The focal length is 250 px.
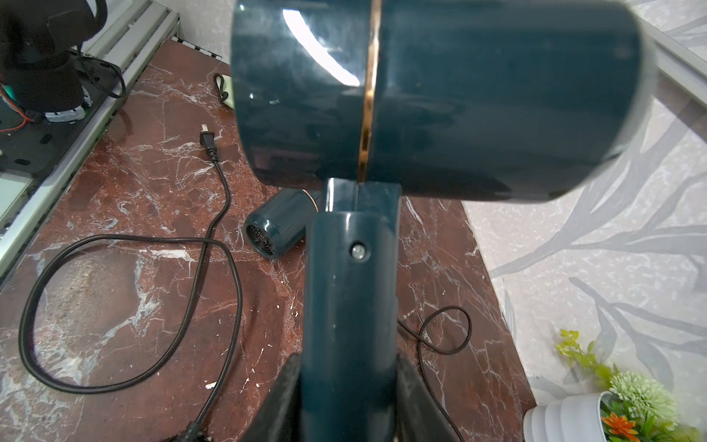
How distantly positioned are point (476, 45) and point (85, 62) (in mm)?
496

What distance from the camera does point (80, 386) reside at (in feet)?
0.68

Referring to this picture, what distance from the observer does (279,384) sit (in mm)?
75

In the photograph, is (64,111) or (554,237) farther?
(554,237)

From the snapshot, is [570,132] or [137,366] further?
[137,366]

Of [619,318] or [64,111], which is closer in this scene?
[64,111]

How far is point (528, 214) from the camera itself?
53.8 centimetres

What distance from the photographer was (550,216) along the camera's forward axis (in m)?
0.50

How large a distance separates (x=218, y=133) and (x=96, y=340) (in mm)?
292

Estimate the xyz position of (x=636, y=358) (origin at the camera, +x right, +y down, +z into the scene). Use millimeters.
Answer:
(435, 189, 370)

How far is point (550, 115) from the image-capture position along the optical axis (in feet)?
0.21

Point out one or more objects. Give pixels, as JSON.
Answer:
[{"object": "cord", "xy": [228, 193]}]

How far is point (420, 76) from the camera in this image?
6.5 cm

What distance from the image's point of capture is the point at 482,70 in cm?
6.4

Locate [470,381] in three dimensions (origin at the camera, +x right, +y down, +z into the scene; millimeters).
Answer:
(198, 234, 393)

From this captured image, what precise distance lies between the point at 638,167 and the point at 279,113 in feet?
1.97

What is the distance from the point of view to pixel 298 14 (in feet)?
0.21

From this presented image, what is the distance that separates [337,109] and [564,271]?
0.58m
